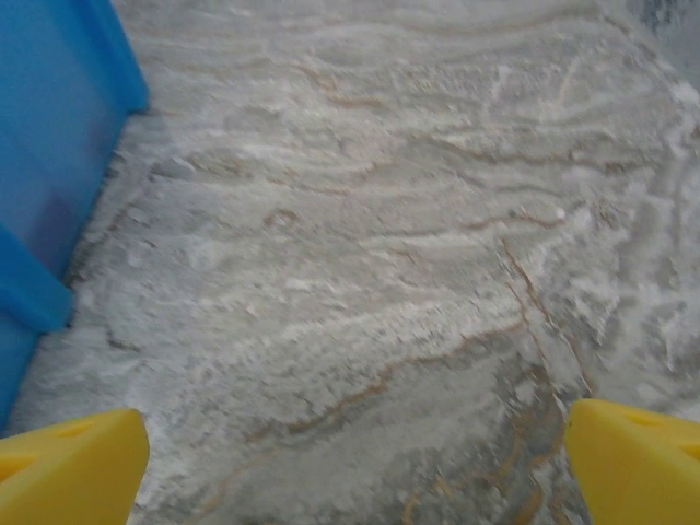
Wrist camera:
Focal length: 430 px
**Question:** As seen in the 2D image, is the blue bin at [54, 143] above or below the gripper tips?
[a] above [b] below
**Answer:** [a]

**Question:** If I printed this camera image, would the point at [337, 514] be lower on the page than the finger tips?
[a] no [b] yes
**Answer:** [b]

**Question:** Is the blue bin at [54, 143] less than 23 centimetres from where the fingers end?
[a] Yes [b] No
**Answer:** [a]

